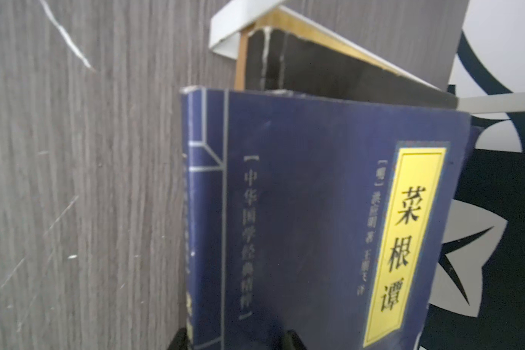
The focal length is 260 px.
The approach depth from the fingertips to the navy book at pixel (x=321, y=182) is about 1.6 cm.
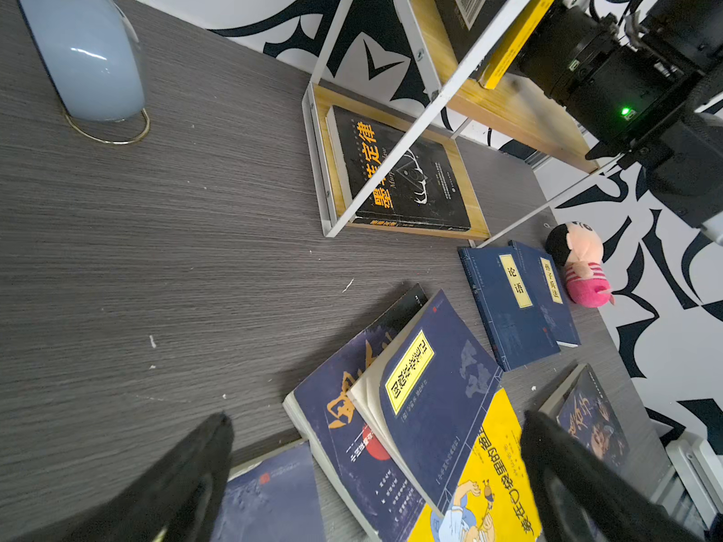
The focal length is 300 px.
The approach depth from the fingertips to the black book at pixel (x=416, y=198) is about 33.6 cm.
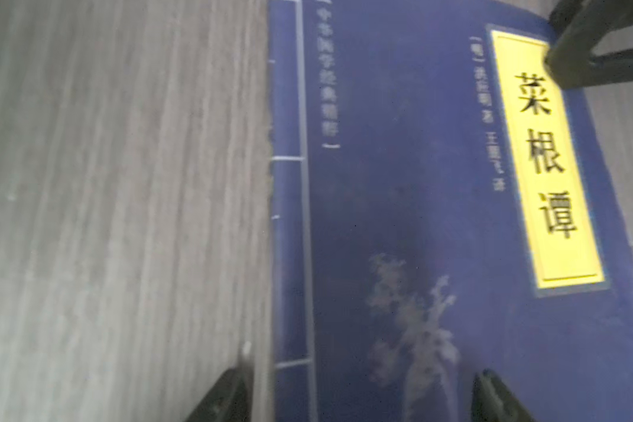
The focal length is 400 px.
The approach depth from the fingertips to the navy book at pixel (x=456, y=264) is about 3.5 cm.
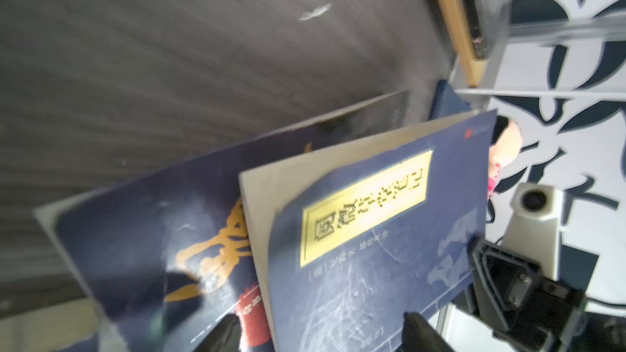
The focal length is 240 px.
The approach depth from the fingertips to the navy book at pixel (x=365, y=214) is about 4.2 cm.
